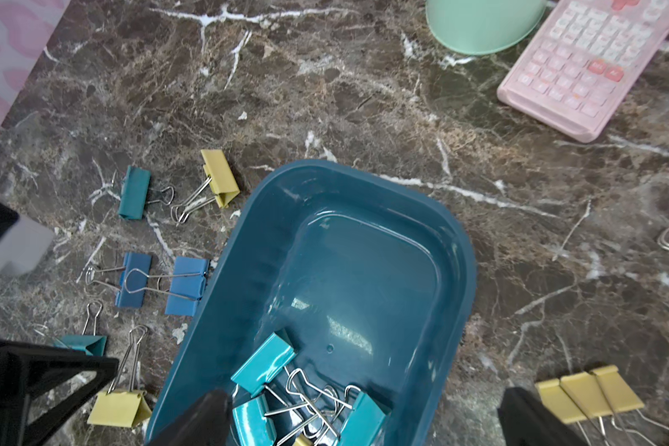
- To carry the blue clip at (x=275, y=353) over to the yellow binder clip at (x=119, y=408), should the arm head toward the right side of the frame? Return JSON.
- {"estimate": "no"}
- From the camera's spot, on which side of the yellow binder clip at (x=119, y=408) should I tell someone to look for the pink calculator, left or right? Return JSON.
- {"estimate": "right"}
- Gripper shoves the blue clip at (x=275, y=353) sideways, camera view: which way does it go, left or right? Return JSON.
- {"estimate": "left"}
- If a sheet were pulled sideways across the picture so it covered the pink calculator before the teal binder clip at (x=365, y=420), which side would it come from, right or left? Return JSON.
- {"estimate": "right"}
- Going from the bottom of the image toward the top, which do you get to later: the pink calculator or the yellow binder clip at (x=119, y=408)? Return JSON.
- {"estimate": "the pink calculator"}
